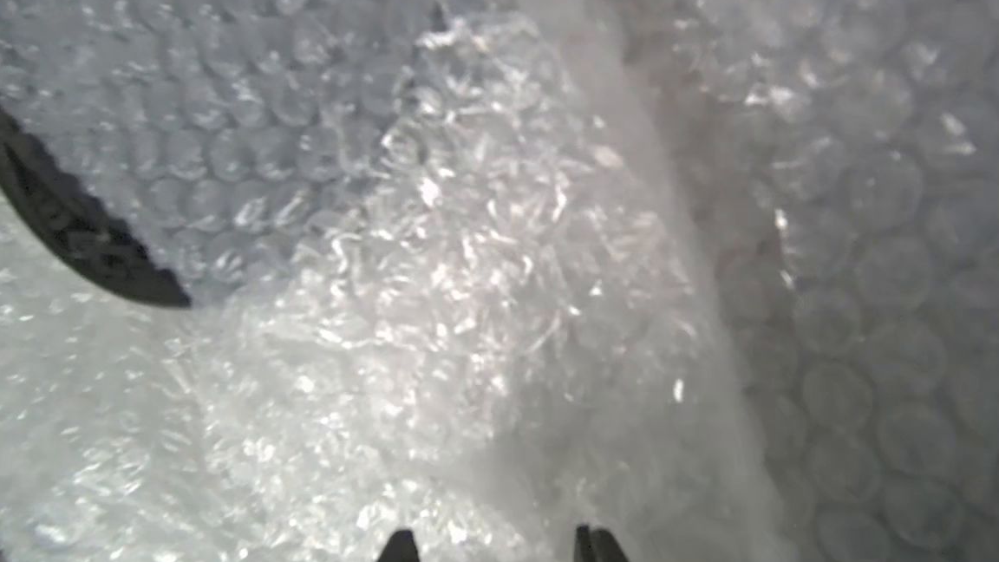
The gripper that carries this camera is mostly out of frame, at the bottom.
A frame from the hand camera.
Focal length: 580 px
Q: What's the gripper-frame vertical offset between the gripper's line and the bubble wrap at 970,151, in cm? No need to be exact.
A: Up by 6 cm
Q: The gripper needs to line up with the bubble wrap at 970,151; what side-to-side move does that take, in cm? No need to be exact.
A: Right by 6 cm
